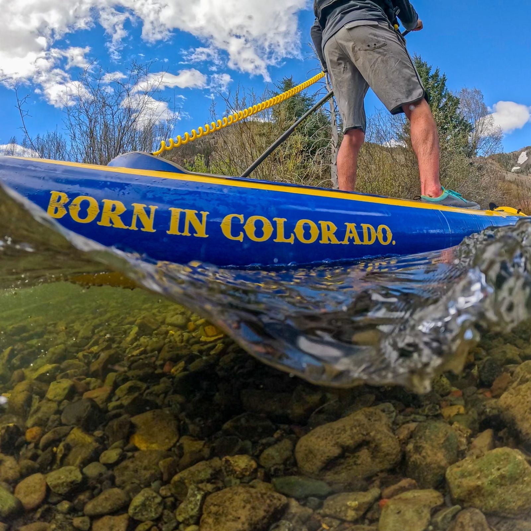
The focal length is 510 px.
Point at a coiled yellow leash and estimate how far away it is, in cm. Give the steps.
Position in the image: (236, 116)
Edges: (153, 153), (323, 76)
Size in the image = √((323 - 153)² + (153 - 76)²) = 187 px
Real size ≈ 100.3 cm
Depth = focal length · real size / size in the image = 510 · 100.3 / 187 = 273.5 cm
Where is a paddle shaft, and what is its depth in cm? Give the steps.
Position in the image: (290, 132)
Edges: (241, 177), (408, 30)
Size in the image = √((408 - 241)² + (177 - 30)²) = 222 px
Real size ≈ 109.5 cm
Depth = focal length · real size / size in the image = 510 · 109.5 / 222 = 251.6 cm
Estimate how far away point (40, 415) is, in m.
1.095
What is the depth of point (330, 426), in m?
1.022
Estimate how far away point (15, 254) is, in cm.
92.7
